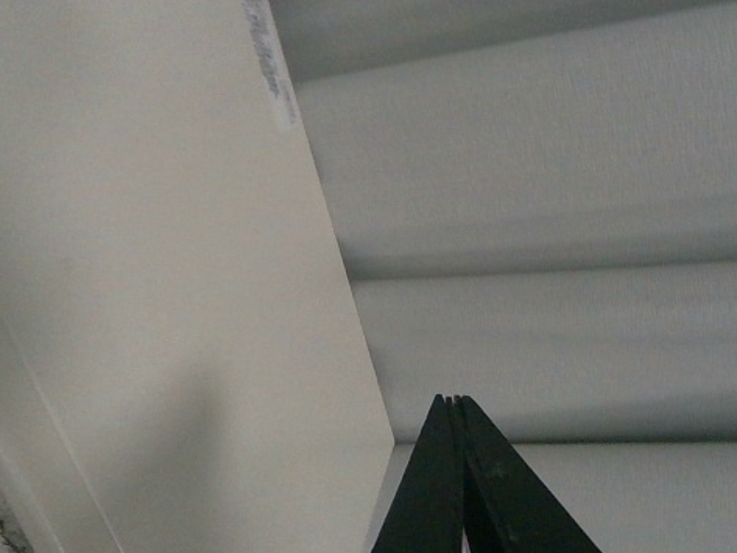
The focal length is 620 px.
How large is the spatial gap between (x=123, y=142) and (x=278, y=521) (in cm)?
13.3

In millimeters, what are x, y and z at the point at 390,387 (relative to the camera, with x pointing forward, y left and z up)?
(339, -12, -60)

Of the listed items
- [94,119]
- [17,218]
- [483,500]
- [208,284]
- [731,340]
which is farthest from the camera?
[731,340]

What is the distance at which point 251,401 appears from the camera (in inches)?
8.18

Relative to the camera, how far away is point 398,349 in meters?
0.33

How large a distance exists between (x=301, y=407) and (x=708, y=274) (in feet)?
0.59

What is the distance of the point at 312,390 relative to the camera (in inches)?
10.06

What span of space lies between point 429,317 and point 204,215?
147 mm

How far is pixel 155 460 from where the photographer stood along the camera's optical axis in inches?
6.18

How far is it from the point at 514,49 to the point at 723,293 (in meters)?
0.14

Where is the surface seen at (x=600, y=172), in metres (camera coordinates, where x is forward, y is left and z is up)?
(0.255, -0.096, 0.043)

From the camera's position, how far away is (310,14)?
0.28m

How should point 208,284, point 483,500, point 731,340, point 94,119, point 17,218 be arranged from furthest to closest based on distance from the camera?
1. point 731,340
2. point 208,284
3. point 94,119
4. point 17,218
5. point 483,500

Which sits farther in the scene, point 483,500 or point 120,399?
point 120,399

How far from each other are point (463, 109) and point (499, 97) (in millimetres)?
16

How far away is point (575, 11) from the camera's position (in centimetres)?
25.1

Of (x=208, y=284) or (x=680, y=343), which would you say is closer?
(x=208, y=284)

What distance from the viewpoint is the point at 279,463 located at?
22.0cm

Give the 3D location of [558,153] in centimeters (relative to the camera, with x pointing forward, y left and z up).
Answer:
(25.7, -7.9, 5.1)

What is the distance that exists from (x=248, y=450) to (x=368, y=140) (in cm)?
14.9

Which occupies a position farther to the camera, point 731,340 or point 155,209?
point 731,340

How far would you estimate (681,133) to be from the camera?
240 mm

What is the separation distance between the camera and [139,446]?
0.498 ft
